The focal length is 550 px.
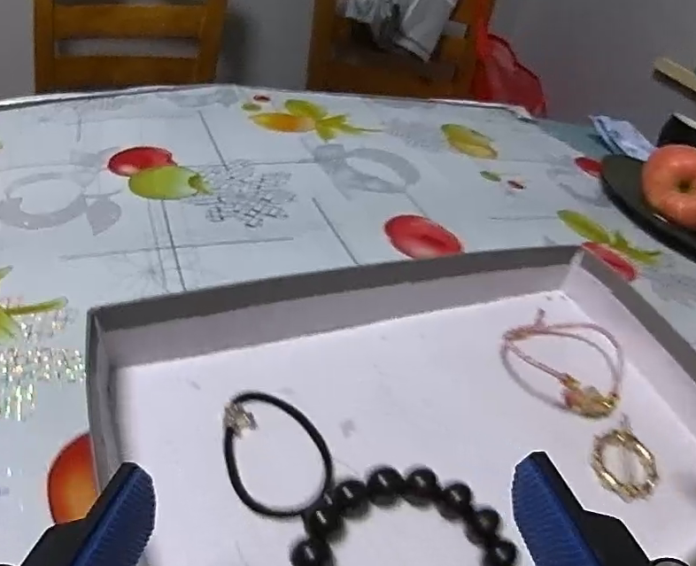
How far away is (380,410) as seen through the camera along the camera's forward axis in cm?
24.0

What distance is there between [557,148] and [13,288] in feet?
1.958

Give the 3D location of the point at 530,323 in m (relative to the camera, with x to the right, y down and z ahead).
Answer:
(0.110, 0.023, 0.316)

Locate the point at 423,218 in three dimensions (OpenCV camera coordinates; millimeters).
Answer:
(56, -48, 403)

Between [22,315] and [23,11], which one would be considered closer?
[22,315]

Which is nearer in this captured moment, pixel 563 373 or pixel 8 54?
pixel 563 373

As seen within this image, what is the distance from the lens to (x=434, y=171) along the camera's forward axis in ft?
1.572

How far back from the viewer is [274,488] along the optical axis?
19.8cm

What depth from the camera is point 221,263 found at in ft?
1.014

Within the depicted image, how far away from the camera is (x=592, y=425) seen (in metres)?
0.258

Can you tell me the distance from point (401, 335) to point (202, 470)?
0.130m

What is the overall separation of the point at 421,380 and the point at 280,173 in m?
0.223

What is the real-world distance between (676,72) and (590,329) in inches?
37.77

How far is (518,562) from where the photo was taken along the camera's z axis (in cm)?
18.8

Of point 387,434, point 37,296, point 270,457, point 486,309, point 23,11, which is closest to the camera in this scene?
point 270,457

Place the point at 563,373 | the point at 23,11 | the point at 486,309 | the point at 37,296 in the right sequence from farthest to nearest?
1. the point at 23,11
2. the point at 486,309
3. the point at 563,373
4. the point at 37,296

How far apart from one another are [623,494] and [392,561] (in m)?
0.123

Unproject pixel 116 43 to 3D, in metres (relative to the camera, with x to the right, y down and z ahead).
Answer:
(-0.502, -0.534, 1.040)

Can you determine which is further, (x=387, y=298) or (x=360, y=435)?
(x=387, y=298)

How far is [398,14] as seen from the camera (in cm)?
112.5

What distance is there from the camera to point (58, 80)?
98.6 cm

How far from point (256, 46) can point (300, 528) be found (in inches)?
50.00

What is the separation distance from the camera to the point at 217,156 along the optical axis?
42.1cm
